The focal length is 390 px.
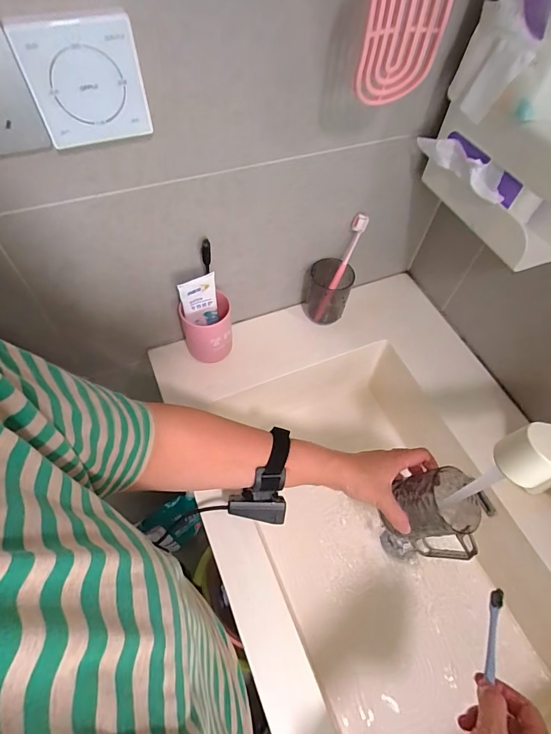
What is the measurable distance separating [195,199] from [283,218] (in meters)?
0.128

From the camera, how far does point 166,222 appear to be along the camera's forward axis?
469 millimetres

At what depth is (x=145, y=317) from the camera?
0.583 m

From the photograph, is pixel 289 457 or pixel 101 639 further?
pixel 289 457

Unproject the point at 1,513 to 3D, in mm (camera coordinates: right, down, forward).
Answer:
(-134, 72, 193)

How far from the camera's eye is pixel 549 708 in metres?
0.539

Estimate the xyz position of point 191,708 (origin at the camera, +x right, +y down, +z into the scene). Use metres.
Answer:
(-0.051, 0.205, 0.236)

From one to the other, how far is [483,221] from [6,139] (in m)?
0.509

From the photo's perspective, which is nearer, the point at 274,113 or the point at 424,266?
the point at 274,113

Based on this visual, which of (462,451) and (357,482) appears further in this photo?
(462,451)

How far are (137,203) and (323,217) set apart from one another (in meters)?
0.265

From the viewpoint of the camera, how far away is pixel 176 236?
48.9 cm

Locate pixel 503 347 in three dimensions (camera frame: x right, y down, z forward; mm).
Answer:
(374, -32, 645)

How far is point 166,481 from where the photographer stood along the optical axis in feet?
1.368

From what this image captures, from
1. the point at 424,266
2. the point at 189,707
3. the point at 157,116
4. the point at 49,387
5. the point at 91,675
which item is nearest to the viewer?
the point at 91,675

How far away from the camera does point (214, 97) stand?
15.19 inches

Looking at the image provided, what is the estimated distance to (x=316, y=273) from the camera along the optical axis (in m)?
0.659

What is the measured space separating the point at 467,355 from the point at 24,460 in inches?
26.29

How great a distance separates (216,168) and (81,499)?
0.365m

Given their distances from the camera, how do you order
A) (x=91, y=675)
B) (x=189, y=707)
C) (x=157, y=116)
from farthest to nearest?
(x=157, y=116) → (x=189, y=707) → (x=91, y=675)

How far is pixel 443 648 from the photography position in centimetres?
57.0

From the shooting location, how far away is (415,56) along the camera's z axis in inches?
13.84

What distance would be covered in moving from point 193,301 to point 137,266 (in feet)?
0.283
